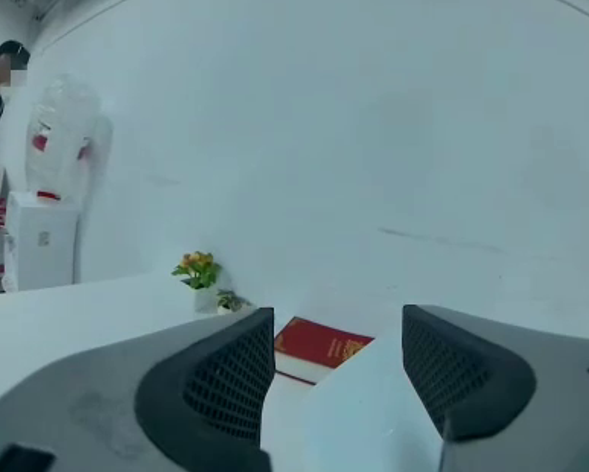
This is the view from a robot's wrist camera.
i need the depth for the spot at (449, 328)
[inches] Answer: 2.6in
Can you measure the spot at (248, 347) to the spot at (391, 300), in inches? Answer: 20.1in
What distance separates the spot at (451, 224) from the camera, in inches? Answer: 18.4in
the spot at (248, 347) vs the spot at (391, 300), which is further away Answer: The spot at (391, 300)
Which is the more faraway one, the spot at (315, 227) or the spot at (172, 189)? Answer: The spot at (172, 189)
How far is the spot at (315, 227) away from the spot at (449, 328), in inches? Answer: 19.8in
